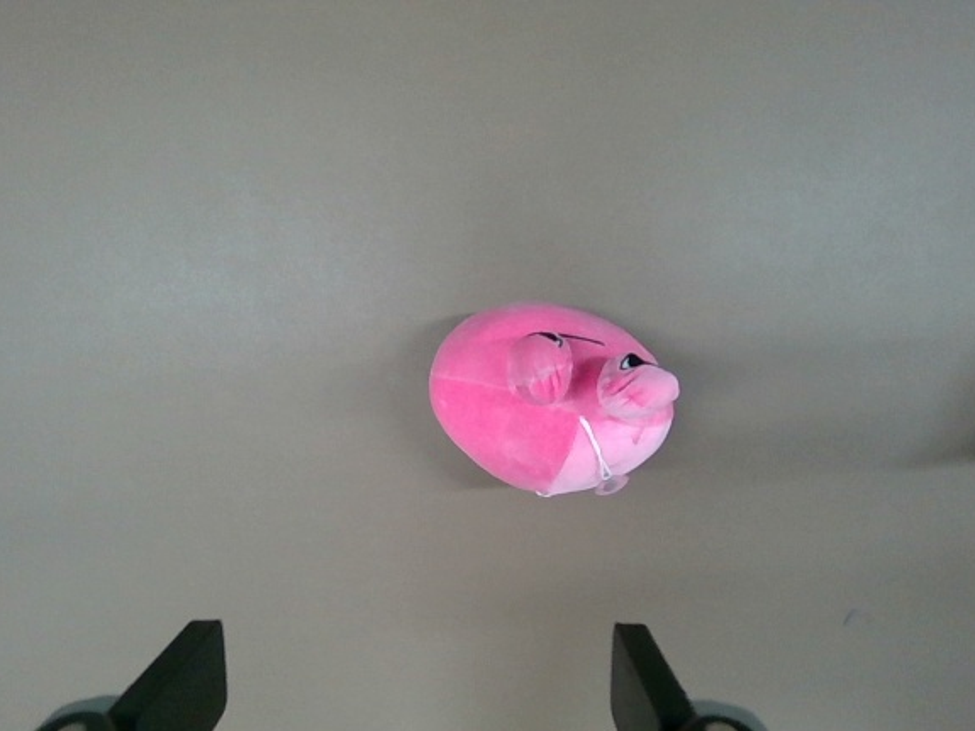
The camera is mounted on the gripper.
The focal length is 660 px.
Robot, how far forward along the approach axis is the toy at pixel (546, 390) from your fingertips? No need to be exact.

Something like 10in.

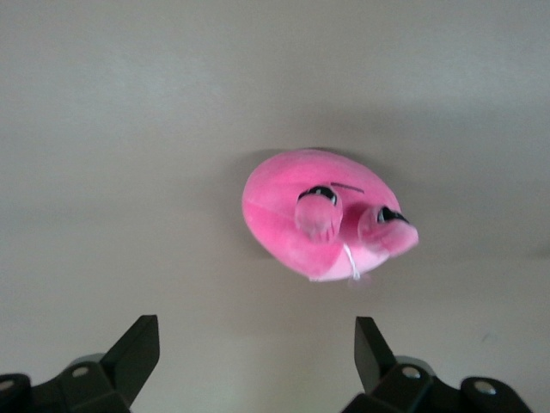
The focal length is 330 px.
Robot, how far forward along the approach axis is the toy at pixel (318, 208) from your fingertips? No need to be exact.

Something like 5in.

